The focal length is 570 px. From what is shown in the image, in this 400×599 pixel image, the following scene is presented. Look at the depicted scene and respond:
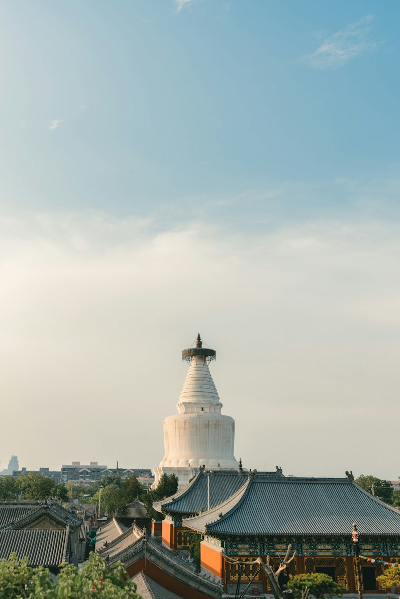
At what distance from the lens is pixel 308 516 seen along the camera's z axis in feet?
117

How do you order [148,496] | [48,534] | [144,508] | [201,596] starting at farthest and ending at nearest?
[144,508]
[148,496]
[48,534]
[201,596]

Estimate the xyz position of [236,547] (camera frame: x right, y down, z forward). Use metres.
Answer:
(2.10, 14.45, 33.45)

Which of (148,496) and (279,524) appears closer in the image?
(279,524)

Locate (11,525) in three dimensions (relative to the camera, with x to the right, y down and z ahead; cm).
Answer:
(-1261, 1526, 3856)

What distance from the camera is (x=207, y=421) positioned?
71.4 m

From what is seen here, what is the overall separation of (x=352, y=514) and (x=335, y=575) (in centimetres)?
401

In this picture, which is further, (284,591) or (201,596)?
(201,596)

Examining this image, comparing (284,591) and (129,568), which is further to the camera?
(129,568)

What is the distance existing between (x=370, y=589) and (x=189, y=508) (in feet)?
51.7

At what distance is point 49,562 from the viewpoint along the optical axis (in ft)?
96.3

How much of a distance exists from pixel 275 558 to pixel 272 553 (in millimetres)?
320

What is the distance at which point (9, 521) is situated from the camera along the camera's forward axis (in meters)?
40.6

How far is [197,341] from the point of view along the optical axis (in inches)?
3056

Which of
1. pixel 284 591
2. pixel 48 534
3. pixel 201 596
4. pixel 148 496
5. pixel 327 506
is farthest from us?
pixel 148 496

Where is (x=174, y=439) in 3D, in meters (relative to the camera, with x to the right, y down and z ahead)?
(-3.21, 17.92, 72.60)

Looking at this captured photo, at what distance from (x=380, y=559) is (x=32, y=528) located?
73.8 feet

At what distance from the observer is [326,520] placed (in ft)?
116

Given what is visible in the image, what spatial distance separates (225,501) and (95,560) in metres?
29.5

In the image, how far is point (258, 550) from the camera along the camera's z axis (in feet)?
110

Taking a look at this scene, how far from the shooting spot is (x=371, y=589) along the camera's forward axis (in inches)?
1313

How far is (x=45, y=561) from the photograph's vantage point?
96.0ft

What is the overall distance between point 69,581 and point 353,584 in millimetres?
29705
